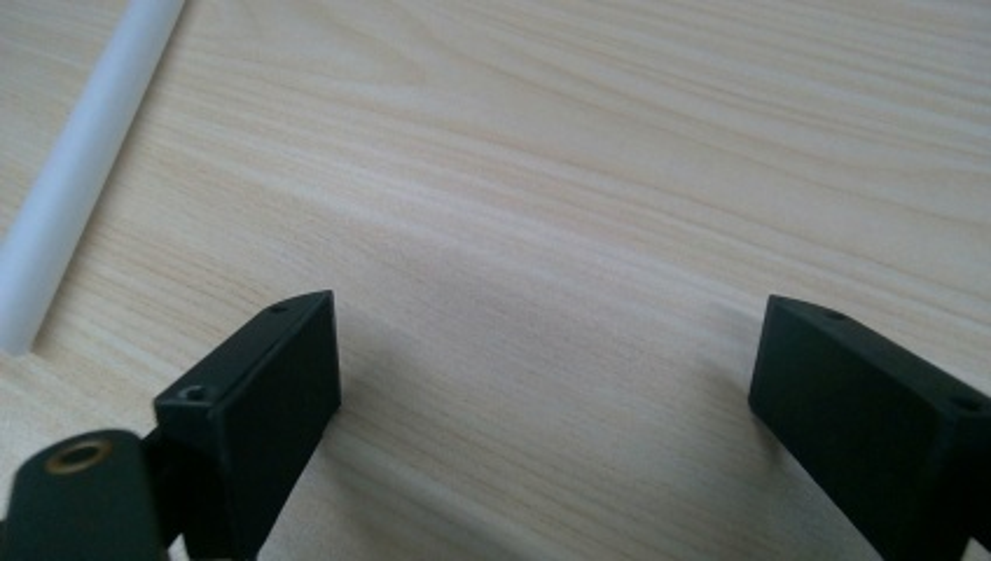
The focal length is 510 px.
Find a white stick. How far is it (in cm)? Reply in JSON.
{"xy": [45, 230], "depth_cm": 11.3}
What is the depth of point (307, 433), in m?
0.08
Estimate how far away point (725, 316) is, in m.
0.11
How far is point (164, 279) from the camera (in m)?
0.11
